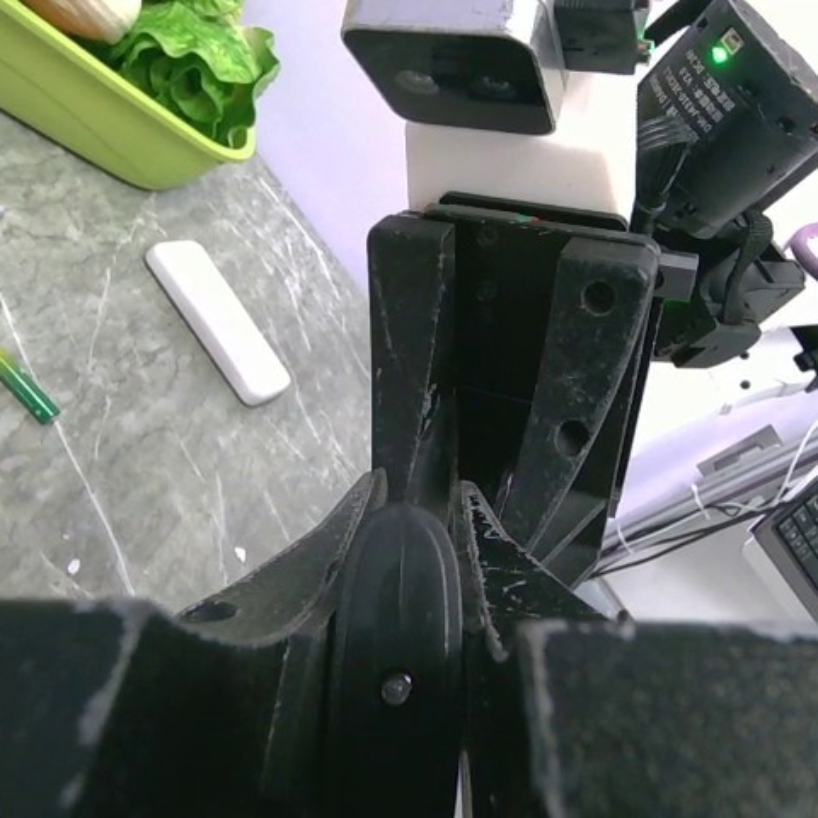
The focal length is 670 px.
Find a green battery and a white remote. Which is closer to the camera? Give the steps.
Green battery: pixel (2, 365), depth ≈ 32.9 cm
White remote: pixel (181, 264), depth ≈ 48.0 cm
Comparison: 32.9 < 48.0
Closer: green battery
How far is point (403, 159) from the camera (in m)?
0.743
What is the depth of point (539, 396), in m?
0.158
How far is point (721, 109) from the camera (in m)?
0.194
